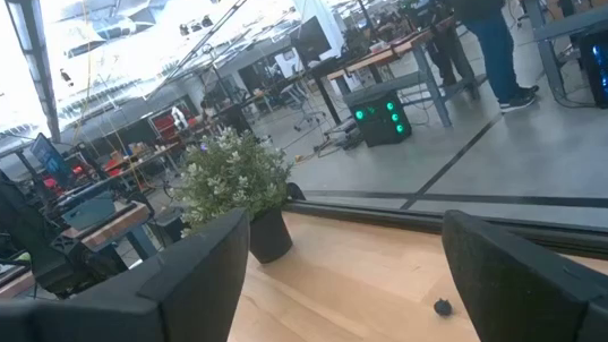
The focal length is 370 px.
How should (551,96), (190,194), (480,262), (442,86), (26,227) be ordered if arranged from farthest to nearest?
(442,86), (551,96), (26,227), (190,194), (480,262)

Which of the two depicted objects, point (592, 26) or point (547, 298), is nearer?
point (547, 298)

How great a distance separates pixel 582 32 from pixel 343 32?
192.7 centimetres

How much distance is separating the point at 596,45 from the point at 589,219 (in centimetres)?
125.1

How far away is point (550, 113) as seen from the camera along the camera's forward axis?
2519 millimetres

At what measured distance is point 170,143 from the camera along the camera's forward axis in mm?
4094

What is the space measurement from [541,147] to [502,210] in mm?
656

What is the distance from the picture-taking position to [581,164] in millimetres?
1841

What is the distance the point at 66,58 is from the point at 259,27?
1967 mm

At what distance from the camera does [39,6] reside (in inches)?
103.00

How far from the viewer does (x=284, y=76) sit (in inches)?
163.57

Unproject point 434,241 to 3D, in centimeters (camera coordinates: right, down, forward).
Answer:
(15.2, 8.2, 42.2)

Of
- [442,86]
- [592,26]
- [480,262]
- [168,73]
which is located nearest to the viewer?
[480,262]

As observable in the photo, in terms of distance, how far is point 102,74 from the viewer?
150.35 inches

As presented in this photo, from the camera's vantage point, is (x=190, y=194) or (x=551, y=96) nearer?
(x=190, y=194)

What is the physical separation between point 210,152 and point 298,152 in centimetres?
364.2

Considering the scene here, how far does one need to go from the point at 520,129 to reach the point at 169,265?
2939 mm

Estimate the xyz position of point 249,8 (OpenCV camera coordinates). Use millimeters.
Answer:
(-591, -1779, 4017)

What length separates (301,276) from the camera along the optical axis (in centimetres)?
50.3

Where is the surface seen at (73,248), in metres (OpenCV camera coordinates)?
(-0.393, 0.132, 0.636)

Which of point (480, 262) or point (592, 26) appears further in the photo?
point (592, 26)

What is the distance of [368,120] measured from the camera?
3.448 meters

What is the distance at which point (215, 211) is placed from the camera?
20.47 inches
